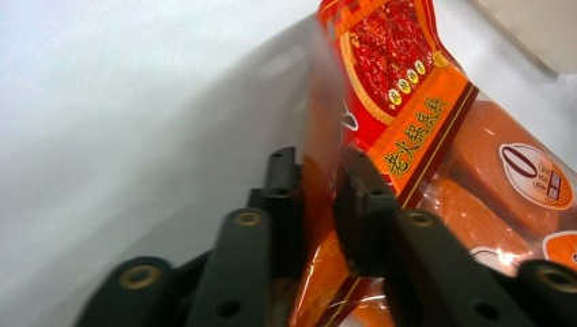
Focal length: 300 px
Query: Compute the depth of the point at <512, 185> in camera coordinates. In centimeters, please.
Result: 11.3 centimeters
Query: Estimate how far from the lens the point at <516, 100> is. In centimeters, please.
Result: 20.6 centimeters
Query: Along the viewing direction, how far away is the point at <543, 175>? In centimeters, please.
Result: 13.4 centimeters
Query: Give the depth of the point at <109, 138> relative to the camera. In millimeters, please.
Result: 98 millimeters
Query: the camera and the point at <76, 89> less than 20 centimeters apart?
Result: yes
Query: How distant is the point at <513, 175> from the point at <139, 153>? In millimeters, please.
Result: 143 millimeters
